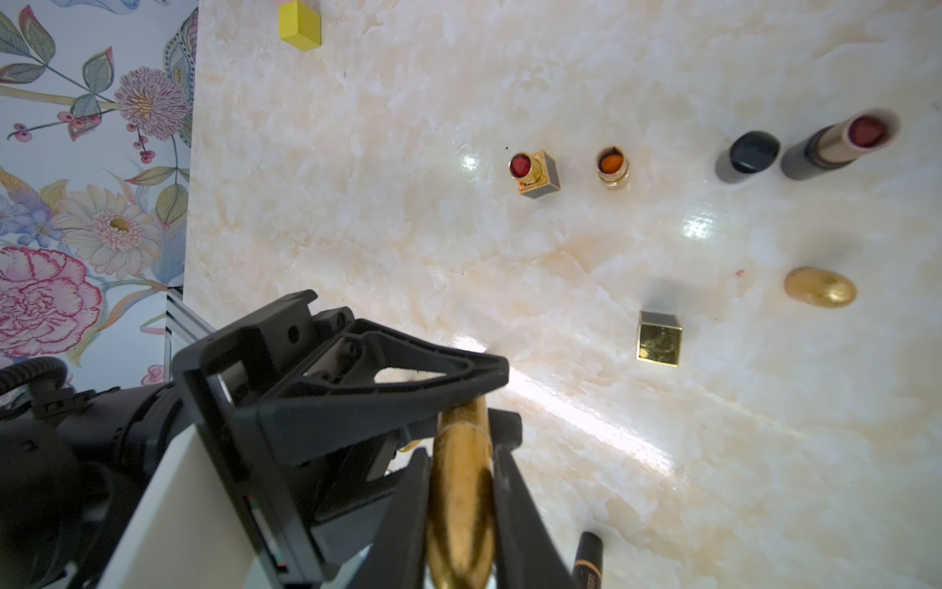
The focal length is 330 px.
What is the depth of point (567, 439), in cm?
27.1
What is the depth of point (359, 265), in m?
0.361
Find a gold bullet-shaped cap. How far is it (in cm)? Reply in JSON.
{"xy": [459, 524], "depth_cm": 7.2}
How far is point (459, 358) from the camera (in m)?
0.128
